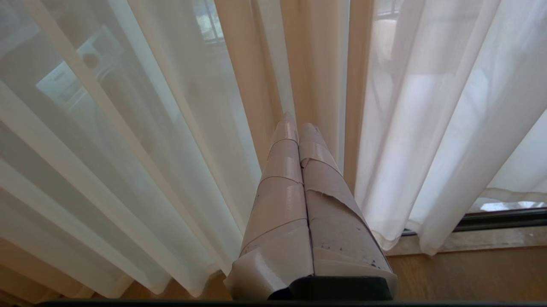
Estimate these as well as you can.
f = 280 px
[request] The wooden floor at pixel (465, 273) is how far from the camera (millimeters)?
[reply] 1109
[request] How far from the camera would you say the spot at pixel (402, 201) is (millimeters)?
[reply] 969
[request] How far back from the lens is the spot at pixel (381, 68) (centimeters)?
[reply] 57.8
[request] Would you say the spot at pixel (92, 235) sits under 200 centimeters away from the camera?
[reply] Yes
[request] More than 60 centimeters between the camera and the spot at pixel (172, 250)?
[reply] Yes
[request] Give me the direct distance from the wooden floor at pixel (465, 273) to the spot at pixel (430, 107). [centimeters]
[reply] 83.8
